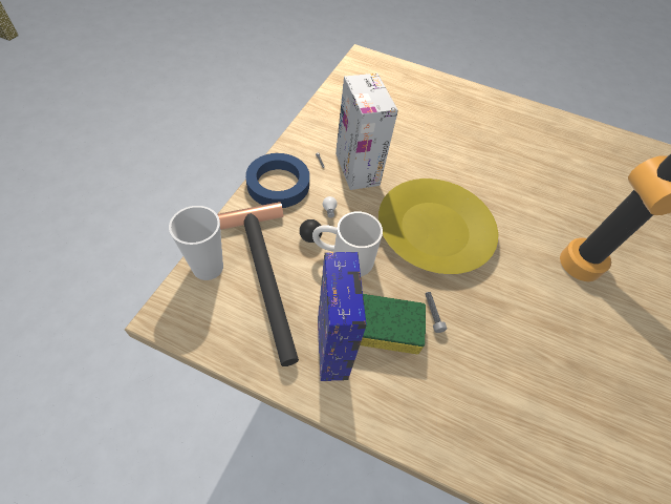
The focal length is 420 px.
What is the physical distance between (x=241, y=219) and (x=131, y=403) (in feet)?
2.60

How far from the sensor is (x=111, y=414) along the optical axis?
1.15 meters

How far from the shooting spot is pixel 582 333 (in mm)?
647

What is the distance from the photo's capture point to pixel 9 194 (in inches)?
60.87

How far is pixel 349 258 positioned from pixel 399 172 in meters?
0.39

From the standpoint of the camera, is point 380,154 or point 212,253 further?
point 380,154

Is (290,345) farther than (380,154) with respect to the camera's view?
No

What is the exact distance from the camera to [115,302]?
1339 mm

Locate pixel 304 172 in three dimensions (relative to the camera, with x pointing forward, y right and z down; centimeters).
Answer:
(75.9, -5.6, -14.3)

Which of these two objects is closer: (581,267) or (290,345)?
(290,345)

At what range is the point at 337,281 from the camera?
455mm

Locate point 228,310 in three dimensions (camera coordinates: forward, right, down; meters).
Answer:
(0.621, -0.158, 0.086)

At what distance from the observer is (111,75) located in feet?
6.53

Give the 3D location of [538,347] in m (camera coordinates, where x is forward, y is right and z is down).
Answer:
(0.628, 0.302, 0.141)

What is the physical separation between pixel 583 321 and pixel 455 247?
0.23 m

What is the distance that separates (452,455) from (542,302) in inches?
11.37

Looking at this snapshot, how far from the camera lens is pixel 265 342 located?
0.60 m

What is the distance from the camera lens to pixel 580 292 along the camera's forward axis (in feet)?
2.26

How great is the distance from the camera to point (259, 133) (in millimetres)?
1841

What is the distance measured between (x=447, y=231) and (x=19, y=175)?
65.41 inches

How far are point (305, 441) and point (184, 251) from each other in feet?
2.59
